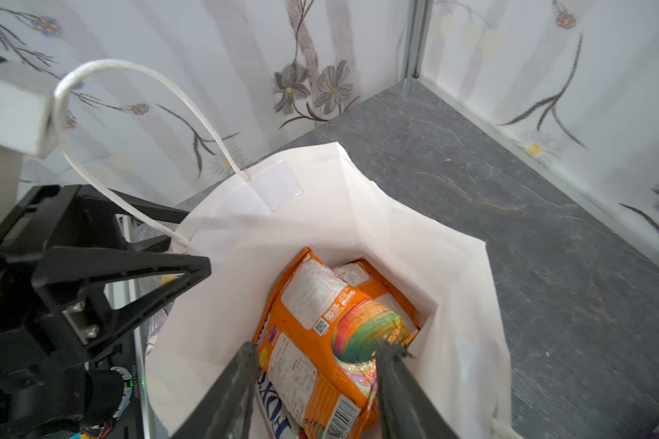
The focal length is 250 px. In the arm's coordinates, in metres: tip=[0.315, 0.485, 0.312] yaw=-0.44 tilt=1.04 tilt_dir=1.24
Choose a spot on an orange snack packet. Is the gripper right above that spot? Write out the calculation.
Orange snack packet: at (324, 324)
Spot straight below the gripper: (339, 370)
Error right in the picture ≈ -0.013 m
Error up in the picture ≈ 0.036 m
Picture right, in the arm's axes = (cos(yaw), sin(yaw)) = (cos(-0.44), sin(-0.44)) = (0.905, -0.426)
Picture up, in the arm's axes = (-sin(yaw), cos(yaw)) = (0.426, 0.905)
Move = error right × picture right + error up × picture up = -0.013 × (0.905, -0.426) + 0.036 × (0.426, 0.905) = (0.004, 0.038) m
New position = tip + move = (0.315, 0.485) + (0.004, 0.038) = (0.319, 0.523) m
Length of the move = √(0.004² + 0.038²) = 0.038 m
Lined up (within 0.02 m)? 0.038 ≥ 0.02, so no
